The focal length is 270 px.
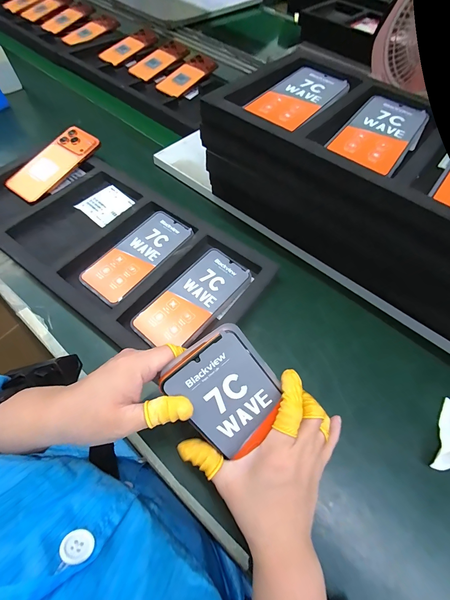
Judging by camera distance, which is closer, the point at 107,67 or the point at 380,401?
the point at 380,401

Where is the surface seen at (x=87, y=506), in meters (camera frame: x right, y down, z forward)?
(-0.100, 0.150, 0.198)

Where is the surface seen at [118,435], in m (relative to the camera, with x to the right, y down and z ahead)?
(-0.078, 0.100, 0.201)

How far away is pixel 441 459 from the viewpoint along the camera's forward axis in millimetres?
295

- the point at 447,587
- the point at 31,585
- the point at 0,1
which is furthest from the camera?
the point at 0,1

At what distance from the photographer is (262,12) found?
1.03 meters

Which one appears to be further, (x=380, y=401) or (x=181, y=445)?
(x=380, y=401)

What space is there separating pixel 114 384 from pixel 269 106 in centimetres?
35.7

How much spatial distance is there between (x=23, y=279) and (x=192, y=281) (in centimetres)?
24.3

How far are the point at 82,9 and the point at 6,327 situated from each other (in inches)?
38.01

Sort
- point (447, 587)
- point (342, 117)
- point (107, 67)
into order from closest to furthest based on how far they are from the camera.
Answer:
1. point (447, 587)
2. point (342, 117)
3. point (107, 67)

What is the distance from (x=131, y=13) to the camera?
871 mm

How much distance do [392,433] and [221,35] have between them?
4.324ft

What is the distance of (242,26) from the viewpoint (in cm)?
100.8

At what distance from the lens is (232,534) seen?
10.48 inches

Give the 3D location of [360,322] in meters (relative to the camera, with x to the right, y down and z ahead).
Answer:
(0.183, 0.031, 0.370)

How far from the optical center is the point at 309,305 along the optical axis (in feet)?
1.26

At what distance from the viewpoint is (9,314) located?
0.77 metres

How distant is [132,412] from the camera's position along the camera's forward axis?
204mm

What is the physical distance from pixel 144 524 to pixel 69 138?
1.911ft

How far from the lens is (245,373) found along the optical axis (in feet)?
0.75

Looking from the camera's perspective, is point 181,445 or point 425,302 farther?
point 425,302

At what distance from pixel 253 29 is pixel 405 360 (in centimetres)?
129.0
